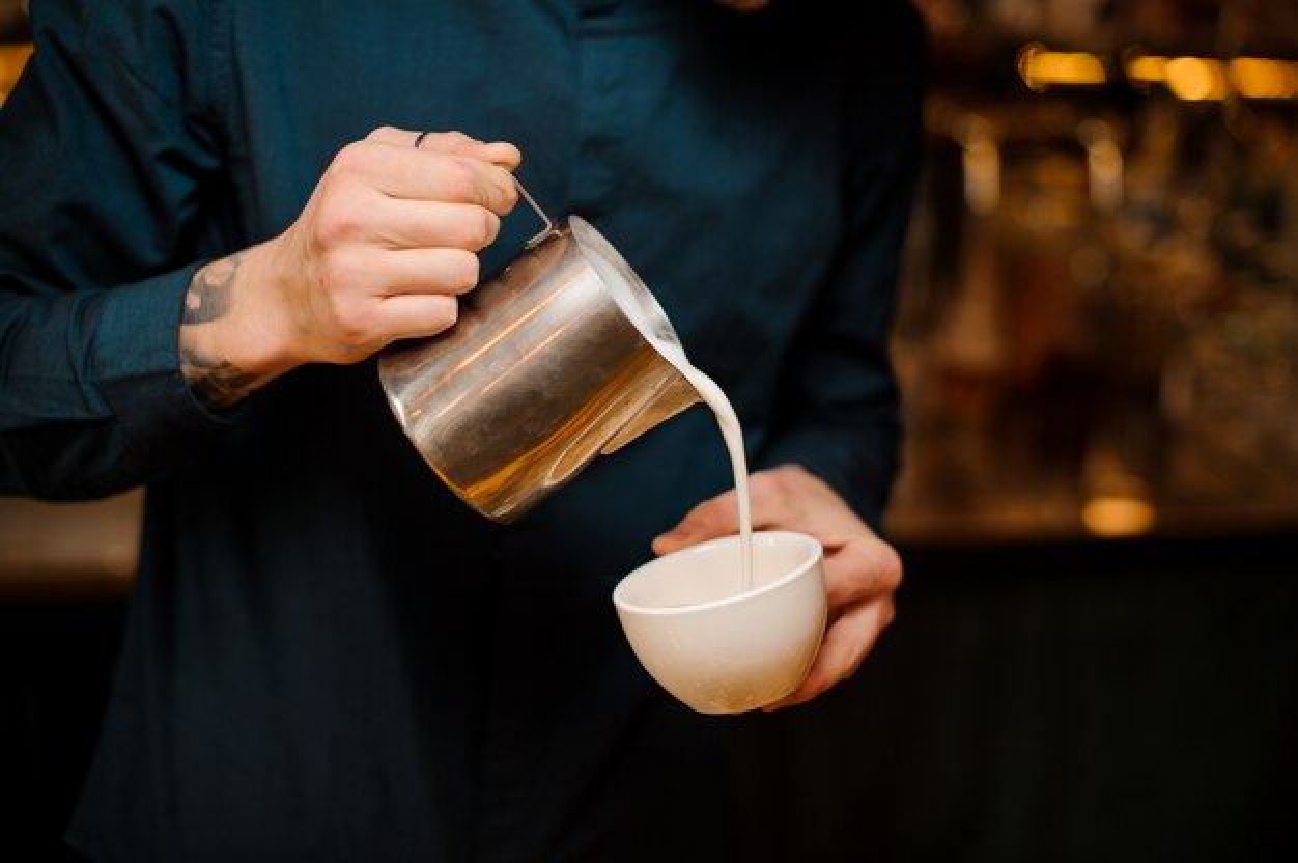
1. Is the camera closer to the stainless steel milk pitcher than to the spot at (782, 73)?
yes
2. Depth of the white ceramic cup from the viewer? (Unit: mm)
897
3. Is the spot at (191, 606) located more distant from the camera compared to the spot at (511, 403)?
yes
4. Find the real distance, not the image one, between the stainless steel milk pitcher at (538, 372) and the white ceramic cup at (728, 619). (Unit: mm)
135
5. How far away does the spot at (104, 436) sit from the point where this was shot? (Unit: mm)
975
